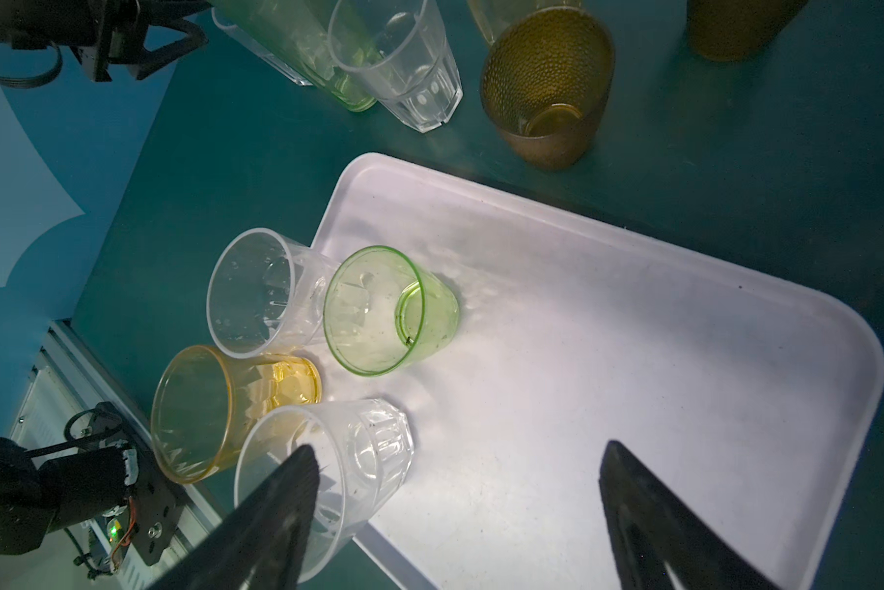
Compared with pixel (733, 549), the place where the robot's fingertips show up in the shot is higher.
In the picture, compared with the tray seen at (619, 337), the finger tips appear lower.
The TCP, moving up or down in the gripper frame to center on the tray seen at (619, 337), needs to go 4.0 cm down.
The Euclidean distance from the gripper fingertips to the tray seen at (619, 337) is 16.6 cm.
